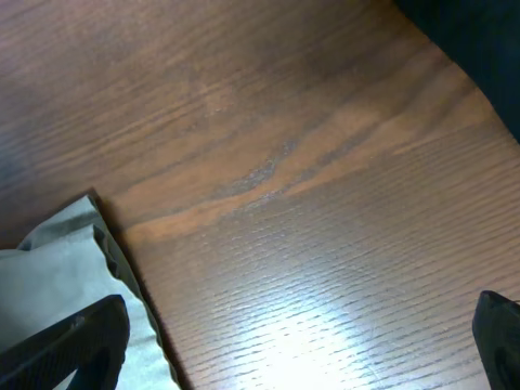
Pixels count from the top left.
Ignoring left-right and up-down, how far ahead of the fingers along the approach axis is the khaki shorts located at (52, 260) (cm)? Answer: 14.1 centimetres
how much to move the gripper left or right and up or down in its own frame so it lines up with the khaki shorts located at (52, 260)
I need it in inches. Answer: left: 7.2 inches, down: 3.2 inches
